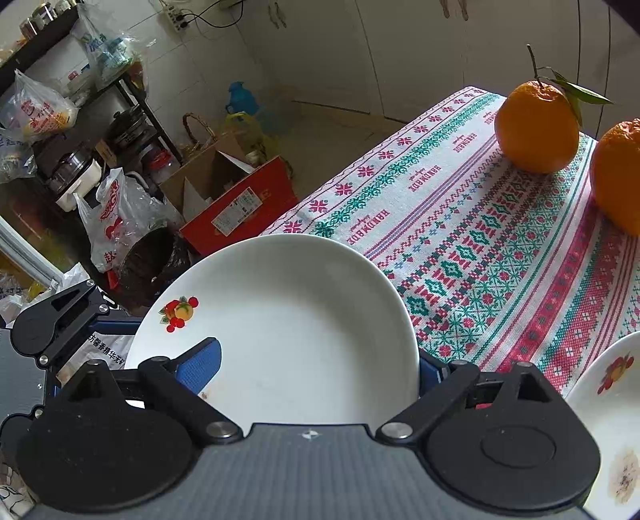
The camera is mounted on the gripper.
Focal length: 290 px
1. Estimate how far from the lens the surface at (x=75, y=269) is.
Depth: 57.4cm.
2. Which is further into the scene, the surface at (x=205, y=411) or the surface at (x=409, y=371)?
Probably the surface at (x=409, y=371).
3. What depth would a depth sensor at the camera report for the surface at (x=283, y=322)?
That's 16.3cm.
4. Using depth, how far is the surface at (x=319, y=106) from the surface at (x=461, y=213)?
I get 139.9cm.
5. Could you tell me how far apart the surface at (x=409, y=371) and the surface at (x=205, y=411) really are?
Approximately 8.1cm.
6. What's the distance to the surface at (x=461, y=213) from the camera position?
Roughly 19.6cm.
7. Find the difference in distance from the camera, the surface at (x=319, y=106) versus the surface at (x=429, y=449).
Around 128.9cm, I think.
